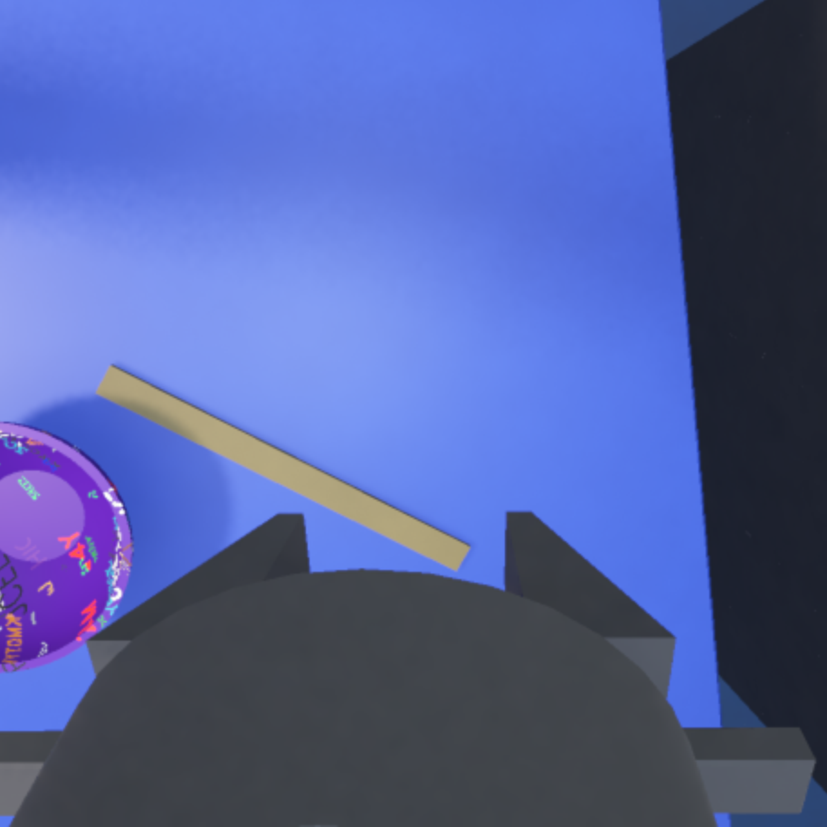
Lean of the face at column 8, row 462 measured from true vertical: 46 degrees
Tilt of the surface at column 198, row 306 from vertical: 90 degrees
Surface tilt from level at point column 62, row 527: 0 degrees
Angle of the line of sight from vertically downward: 13 degrees
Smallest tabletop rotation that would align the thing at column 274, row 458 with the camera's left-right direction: 30 degrees
